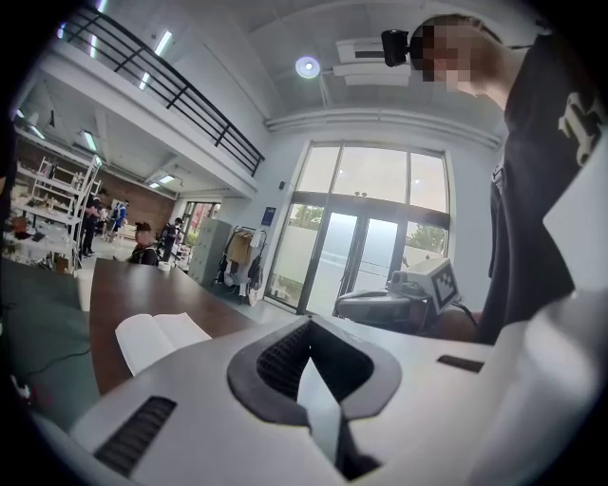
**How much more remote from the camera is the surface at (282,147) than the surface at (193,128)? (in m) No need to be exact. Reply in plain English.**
by 1.7 m

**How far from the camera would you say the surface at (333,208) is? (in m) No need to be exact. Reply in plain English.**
About 3.0 m from the camera.

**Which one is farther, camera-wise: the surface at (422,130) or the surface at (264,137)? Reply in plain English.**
The surface at (264,137), it's more distant.

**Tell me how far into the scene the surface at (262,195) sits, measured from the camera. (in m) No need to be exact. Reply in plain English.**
I'd estimate 3.5 m.

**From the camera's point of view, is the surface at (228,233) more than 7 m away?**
no

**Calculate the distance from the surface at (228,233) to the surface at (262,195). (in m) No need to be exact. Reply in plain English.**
approx 1.4 m

